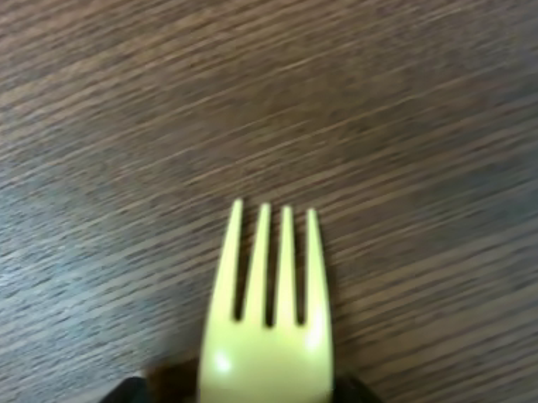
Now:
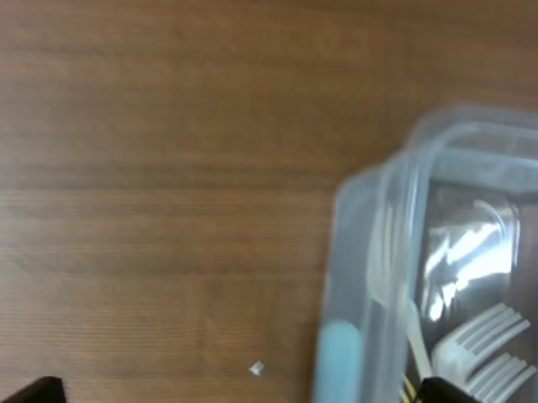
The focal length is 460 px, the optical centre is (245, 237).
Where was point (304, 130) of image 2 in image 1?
[445, 79]
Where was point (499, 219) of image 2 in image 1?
out of view
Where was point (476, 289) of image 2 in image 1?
out of view
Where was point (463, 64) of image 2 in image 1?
out of view
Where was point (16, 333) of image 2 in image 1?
out of view
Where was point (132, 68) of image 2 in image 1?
[21, 110]
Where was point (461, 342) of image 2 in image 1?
out of view
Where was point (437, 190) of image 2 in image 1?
out of view
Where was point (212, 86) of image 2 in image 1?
[200, 72]
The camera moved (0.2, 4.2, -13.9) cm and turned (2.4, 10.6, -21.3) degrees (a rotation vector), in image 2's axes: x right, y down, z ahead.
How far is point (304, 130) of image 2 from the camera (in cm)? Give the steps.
Same point in image 1: (445, 79)
Lens distortion: small
Corrected for the turn = (445, 79) rotated by (-2.4, -10.6, 21.3) degrees = (387, 171)
Parallax in x = 387 - 304 = 83 px
Pixels from centre = 387 - 245 = 142 px
Depth = (focal length · move right - pixels from centre · move ahead) / parallax = (460 · 0.2 - 142 · (-13.9)) / 83 = (92 - (-1973.8)) / 83 = 2065.8 / 83 = 24.9 cm
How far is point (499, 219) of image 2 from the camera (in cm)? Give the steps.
Same point in image 1: out of view, so can't triangulate
Depth by eye ≈ 26.0 cm
